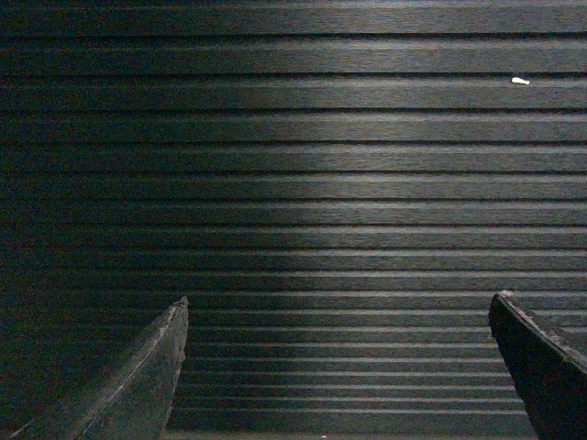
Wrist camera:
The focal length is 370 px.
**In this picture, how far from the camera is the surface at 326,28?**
About 224 millimeters

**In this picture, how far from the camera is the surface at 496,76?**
About 238 millimeters

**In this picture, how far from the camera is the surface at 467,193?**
About 277 millimeters

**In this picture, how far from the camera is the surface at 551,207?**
About 284 millimeters

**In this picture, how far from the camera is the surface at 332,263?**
About 313 millimeters

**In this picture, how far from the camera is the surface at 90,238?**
About 301 millimeters

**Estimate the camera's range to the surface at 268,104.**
About 246 millimeters

